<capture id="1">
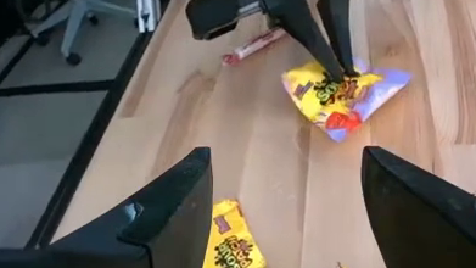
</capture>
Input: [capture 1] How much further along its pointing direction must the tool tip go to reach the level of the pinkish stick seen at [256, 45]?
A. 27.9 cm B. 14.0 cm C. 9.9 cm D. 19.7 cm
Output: A. 27.9 cm
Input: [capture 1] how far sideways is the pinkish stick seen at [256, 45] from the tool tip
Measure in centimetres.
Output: Left 1.5 cm
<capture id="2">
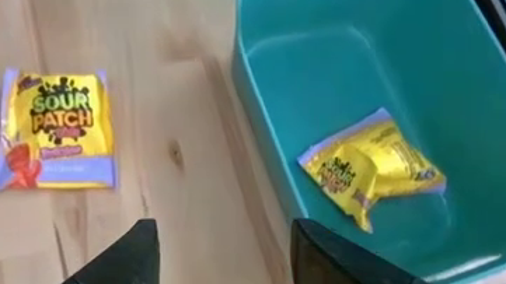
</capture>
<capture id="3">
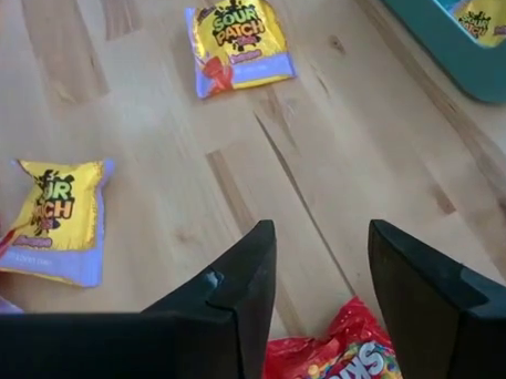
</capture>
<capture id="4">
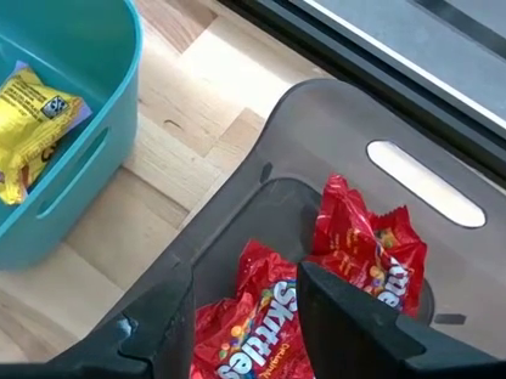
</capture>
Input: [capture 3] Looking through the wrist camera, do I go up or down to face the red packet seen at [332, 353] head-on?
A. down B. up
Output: A. down
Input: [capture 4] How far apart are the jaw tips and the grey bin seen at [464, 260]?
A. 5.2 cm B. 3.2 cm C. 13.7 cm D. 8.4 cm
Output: C. 13.7 cm
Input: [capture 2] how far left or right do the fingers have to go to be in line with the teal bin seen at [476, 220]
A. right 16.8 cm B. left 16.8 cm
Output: A. right 16.8 cm
